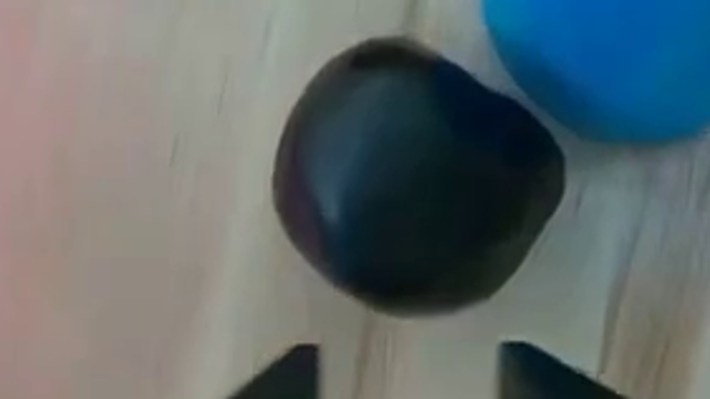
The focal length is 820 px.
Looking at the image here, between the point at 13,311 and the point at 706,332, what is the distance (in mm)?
168

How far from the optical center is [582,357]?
7.47 inches

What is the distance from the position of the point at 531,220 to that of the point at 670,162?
0.174ft

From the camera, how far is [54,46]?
0.687 feet

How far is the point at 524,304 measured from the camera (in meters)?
0.192

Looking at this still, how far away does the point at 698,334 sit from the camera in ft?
0.614

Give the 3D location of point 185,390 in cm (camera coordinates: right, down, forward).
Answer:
(-4.2, 4.7, 20.0)

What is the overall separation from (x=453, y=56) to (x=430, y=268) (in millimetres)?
67

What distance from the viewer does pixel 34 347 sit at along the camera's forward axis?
0.672ft

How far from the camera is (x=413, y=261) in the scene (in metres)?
0.149

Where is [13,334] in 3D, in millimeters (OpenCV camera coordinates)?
(-87, 35, 206)

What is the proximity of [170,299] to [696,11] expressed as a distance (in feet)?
0.460

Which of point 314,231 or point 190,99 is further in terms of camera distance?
point 190,99

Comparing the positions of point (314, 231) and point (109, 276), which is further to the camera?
point (109, 276)

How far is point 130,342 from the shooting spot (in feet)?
0.663

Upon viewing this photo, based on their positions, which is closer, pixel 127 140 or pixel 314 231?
pixel 314 231

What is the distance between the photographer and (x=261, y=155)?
0.201 meters

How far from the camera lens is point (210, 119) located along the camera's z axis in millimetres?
203

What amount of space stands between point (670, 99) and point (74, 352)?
0.491ft

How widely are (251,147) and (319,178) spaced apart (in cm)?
5.4

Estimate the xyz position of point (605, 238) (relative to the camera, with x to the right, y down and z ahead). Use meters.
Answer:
(0.058, 0.009, 0.191)
